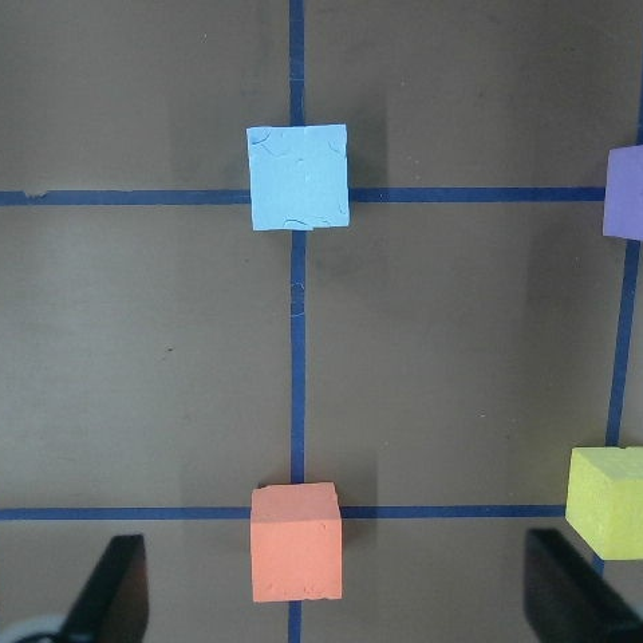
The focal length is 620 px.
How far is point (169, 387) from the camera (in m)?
0.461
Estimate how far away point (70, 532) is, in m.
0.482
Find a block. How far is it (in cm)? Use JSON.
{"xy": [632, 505], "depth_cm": 41.7}
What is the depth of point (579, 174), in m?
0.433
